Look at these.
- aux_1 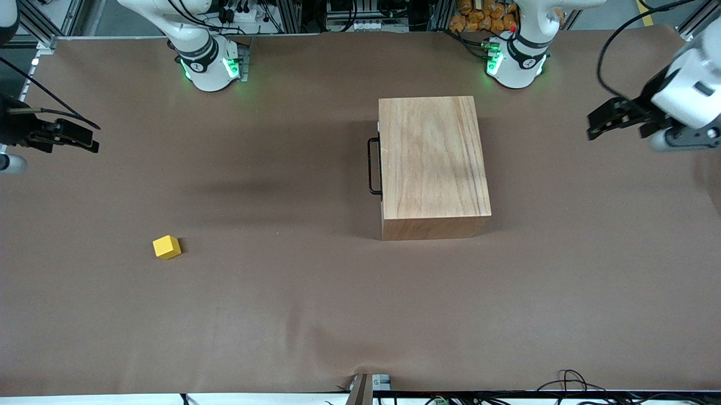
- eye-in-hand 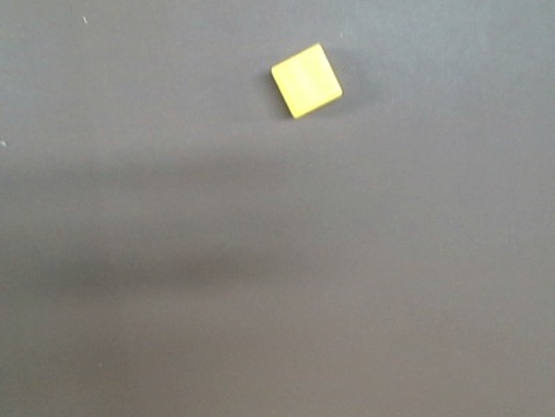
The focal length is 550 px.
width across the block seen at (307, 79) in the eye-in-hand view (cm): 5.1
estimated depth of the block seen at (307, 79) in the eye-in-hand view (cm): 49.9
